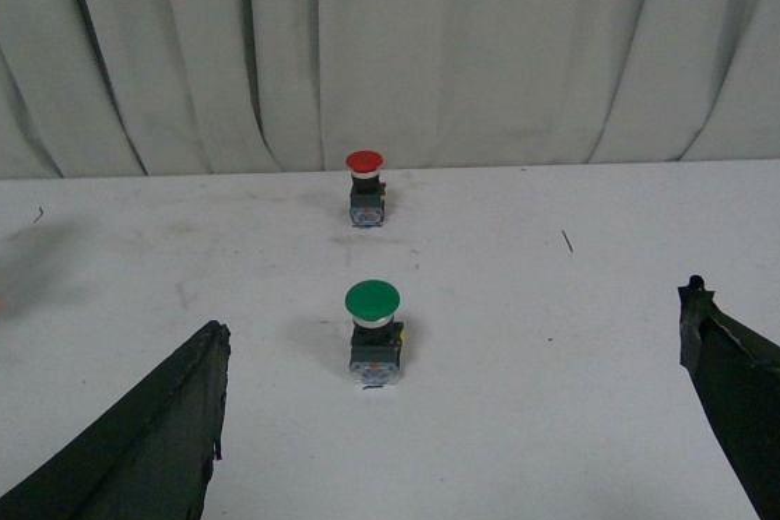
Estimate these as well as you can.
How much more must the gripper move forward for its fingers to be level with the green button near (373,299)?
The gripper's remaining advance to be level with the green button near (373,299) is 22.5 centimeters.
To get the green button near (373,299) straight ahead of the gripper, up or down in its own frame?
For pointing at the green button near (373,299), the required vertical shift in gripper coordinates is down.
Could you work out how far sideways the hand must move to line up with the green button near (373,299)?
Laterally, the green button near (373,299) lies away from the gripper tips by 1.8 centimeters to the left.
